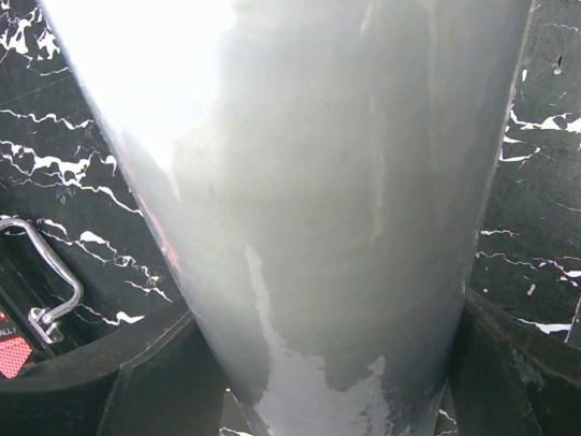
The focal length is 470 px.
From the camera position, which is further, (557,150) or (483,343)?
(557,150)

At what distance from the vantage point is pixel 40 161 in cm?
42.4

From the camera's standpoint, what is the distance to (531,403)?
71 mm

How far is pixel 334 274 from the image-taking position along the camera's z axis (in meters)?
0.072

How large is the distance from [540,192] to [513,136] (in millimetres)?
36

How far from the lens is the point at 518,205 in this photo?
258 millimetres

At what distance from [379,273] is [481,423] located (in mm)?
53

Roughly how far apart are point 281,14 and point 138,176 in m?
0.036

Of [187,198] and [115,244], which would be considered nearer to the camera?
[187,198]

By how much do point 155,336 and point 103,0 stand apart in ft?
0.205

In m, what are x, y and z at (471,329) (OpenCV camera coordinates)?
(0.043, 0.026, 0.105)

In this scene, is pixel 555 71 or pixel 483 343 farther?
pixel 555 71

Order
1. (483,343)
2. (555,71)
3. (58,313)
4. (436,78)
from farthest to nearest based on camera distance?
(58,313)
(555,71)
(483,343)
(436,78)

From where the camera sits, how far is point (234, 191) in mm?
65

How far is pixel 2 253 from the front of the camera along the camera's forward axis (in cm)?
43.0

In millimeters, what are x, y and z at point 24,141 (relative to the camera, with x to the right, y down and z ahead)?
(-227, -66, 429)

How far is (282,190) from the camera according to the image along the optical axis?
0.206 feet

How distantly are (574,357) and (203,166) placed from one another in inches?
2.80

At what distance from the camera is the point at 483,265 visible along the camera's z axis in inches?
10.65

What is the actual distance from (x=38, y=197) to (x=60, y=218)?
31 mm

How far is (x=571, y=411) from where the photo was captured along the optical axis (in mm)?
58

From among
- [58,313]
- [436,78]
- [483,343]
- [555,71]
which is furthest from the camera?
[58,313]

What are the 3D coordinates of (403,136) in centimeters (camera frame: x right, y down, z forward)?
(1.5, -1.0, 5.9)
